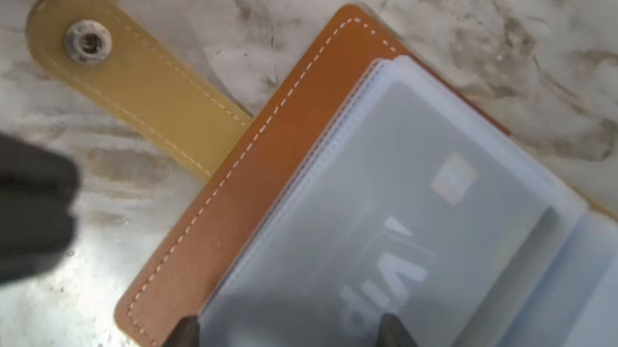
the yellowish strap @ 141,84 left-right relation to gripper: left
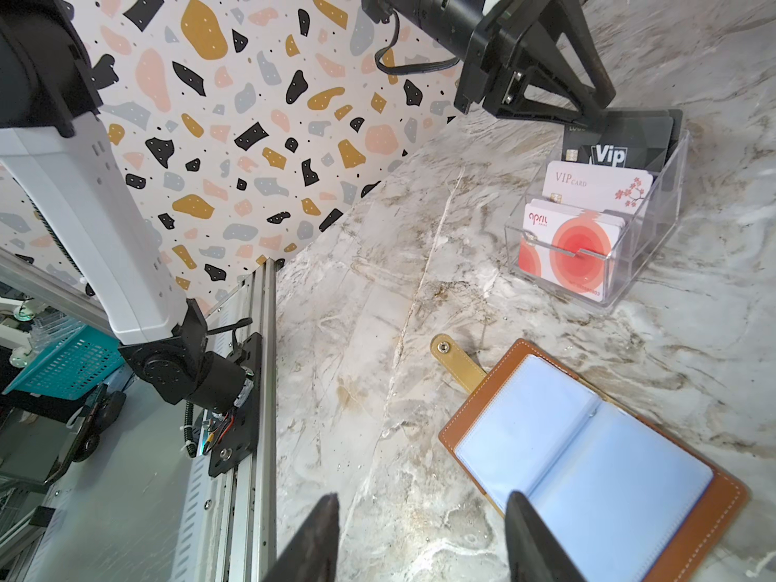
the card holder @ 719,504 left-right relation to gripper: right
